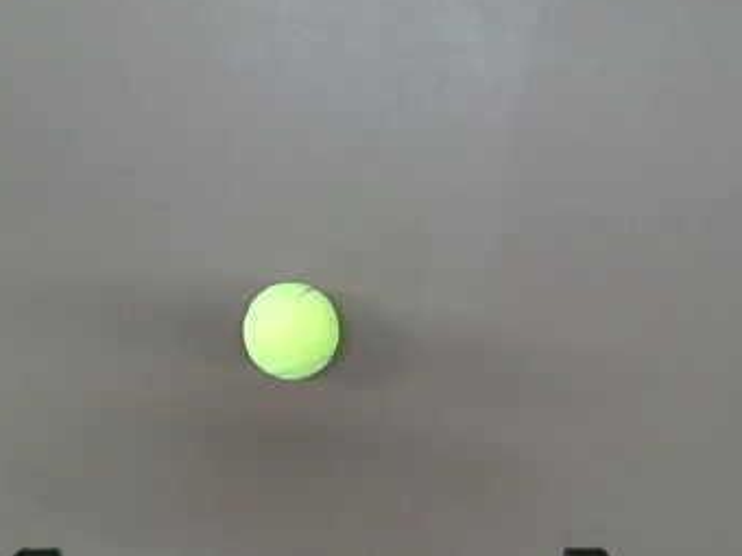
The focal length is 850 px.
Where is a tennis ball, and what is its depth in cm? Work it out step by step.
Position in the image: (291, 319)
Opposite edges: (243, 331), (339, 331)
Size in pixels = 339 − 243 = 96 px
Actual size ≈ 6.5 cm
Depth = focal length × actual size ÷ size in pixels = 850 × 6.5 ÷ 96 = 57.6 cm
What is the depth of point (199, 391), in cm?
61.9
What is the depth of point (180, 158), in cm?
59.8
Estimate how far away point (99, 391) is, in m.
0.620
